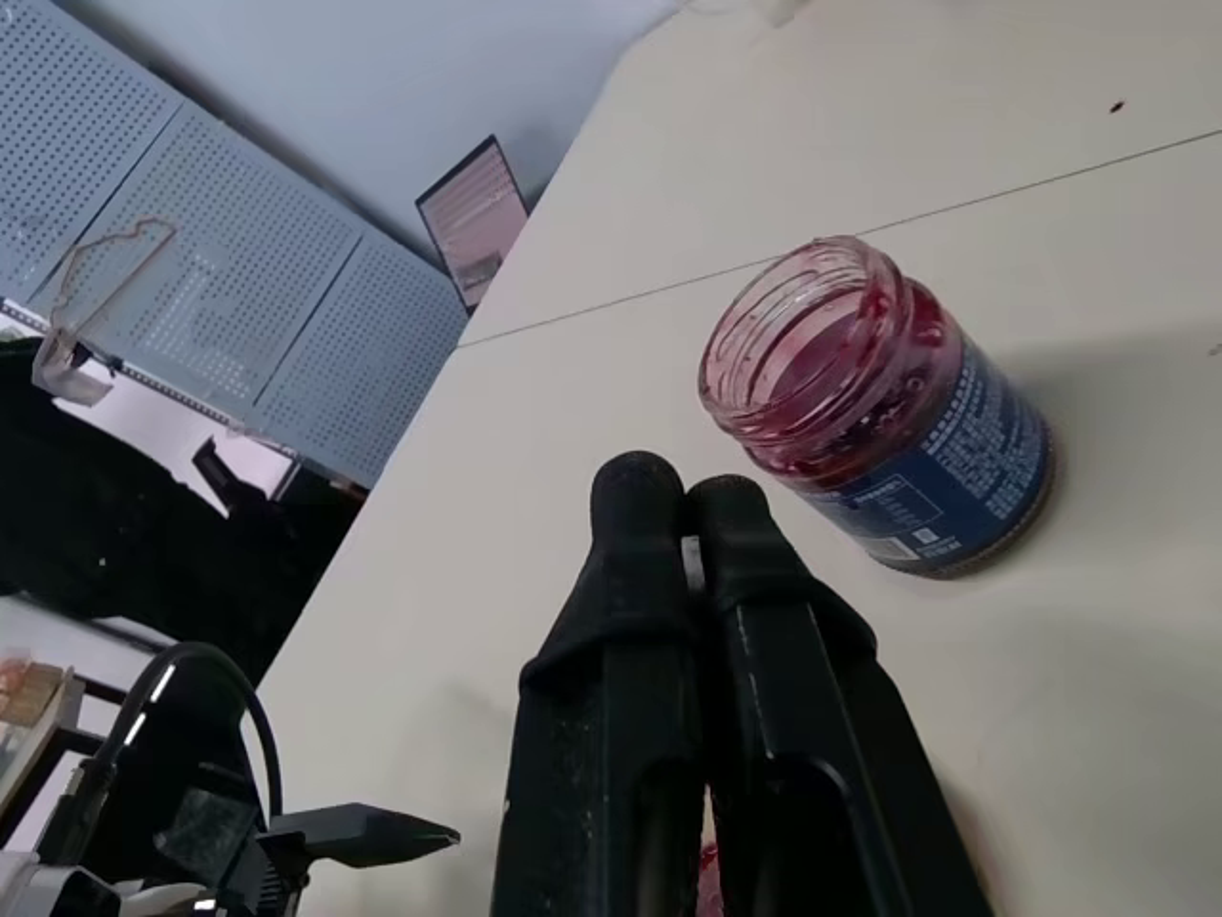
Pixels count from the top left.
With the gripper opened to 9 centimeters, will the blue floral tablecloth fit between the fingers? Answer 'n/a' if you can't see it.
n/a
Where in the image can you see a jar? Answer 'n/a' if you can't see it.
(x=871, y=400)
